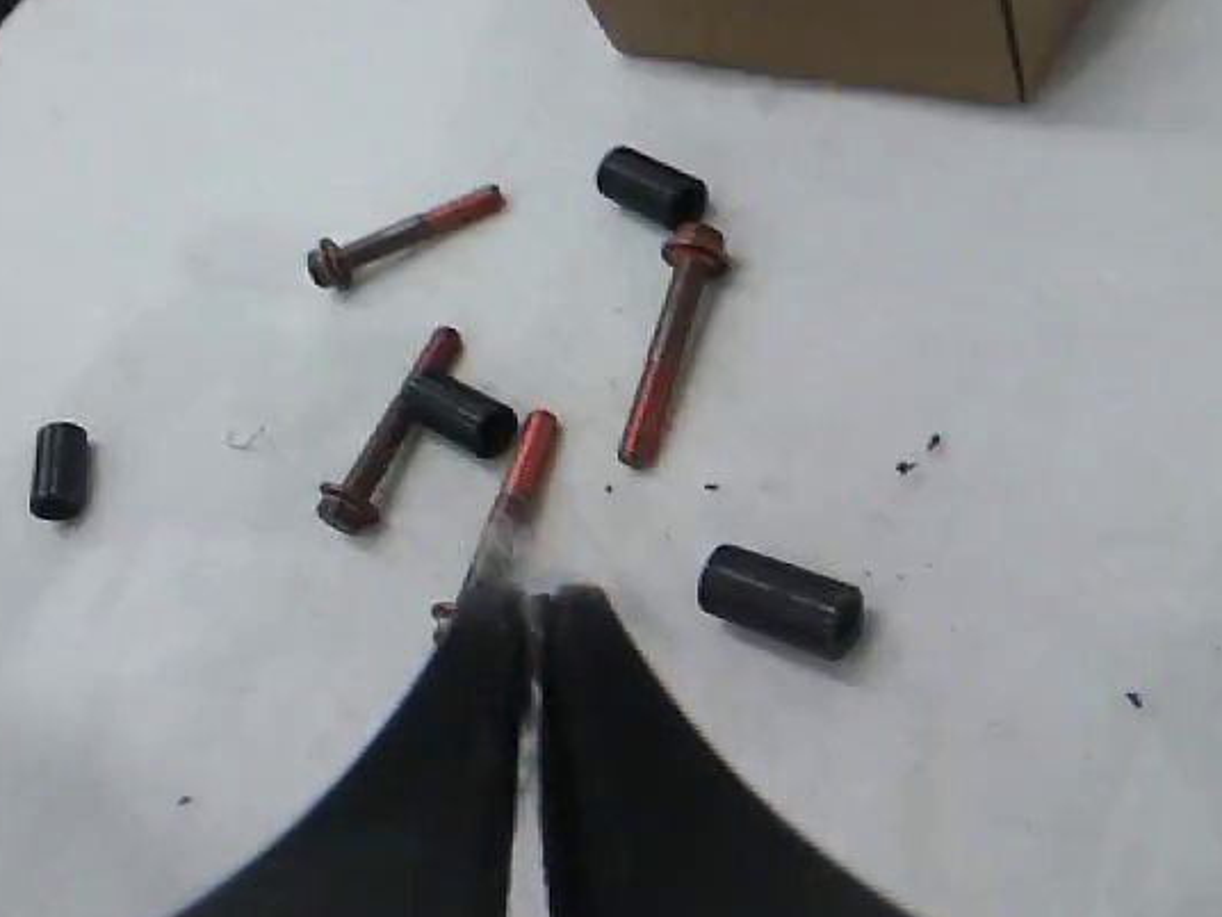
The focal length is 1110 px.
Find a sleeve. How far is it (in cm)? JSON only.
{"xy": [780, 603], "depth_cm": 25.8}
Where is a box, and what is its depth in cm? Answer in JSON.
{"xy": [810, 1], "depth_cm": 32.6}
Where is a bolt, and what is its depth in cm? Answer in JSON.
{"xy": [518, 466], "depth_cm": 32.3}
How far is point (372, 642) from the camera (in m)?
0.323
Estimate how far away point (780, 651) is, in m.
0.268
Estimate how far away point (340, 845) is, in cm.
7.3
